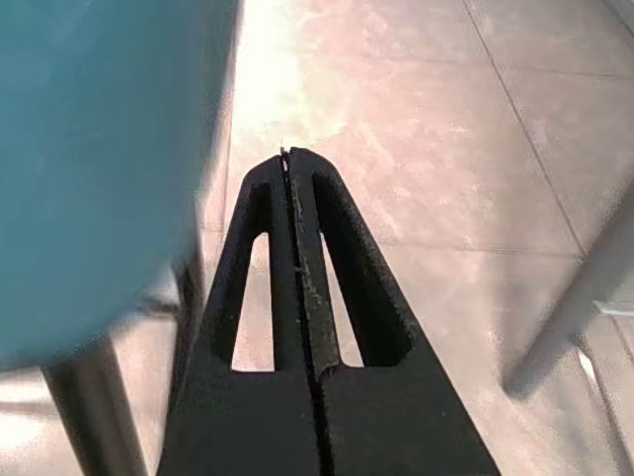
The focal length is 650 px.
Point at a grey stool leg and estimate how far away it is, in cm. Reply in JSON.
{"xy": [85, 383], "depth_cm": 35.9}
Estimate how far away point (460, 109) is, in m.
1.439
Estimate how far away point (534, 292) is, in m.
1.056
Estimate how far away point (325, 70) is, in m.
1.527
